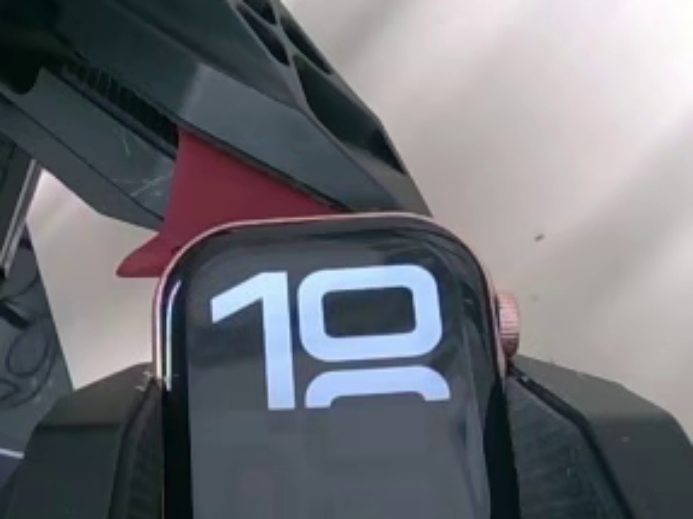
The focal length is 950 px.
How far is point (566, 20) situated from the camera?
0.698ft

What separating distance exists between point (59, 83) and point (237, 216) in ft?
0.118

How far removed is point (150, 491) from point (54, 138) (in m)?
0.065

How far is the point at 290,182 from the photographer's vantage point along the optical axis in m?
0.112

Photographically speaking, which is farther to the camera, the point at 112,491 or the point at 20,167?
the point at 20,167

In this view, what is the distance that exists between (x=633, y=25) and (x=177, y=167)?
0.121 meters

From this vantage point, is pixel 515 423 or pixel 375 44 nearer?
pixel 515 423

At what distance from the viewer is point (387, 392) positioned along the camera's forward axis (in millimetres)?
94

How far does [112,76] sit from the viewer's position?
120 millimetres

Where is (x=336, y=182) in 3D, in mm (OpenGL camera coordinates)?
(-1, 9, -110)

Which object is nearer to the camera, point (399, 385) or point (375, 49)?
point (399, 385)

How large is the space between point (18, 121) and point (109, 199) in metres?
0.020

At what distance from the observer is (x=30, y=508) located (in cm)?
6.8

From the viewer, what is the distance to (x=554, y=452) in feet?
0.268

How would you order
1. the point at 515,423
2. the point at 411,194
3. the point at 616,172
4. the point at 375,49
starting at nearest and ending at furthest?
the point at 515,423 → the point at 411,194 → the point at 616,172 → the point at 375,49

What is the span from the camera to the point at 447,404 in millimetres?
94

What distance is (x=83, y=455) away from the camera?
0.076 m

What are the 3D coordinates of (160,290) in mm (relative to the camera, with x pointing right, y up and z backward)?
(-20, -4, -101)

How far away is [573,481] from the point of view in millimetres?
76

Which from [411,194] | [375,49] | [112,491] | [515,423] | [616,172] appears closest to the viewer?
[112,491]

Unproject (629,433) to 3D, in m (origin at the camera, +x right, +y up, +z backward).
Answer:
(0.022, -0.014, -0.077)

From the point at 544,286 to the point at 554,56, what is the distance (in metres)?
0.054
